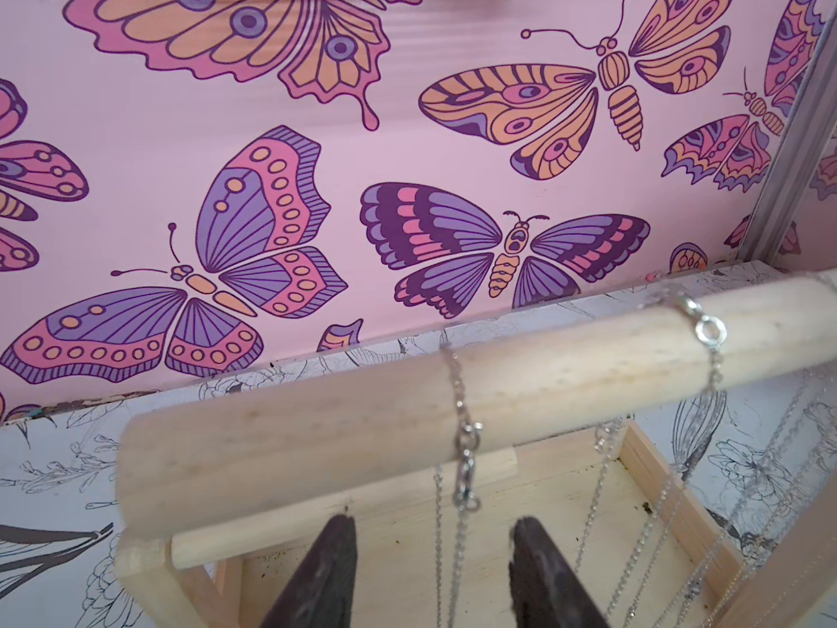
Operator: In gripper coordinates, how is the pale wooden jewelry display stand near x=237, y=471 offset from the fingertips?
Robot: Should be 1.1 inches left, 1.6 inches up and 0.8 inches back.
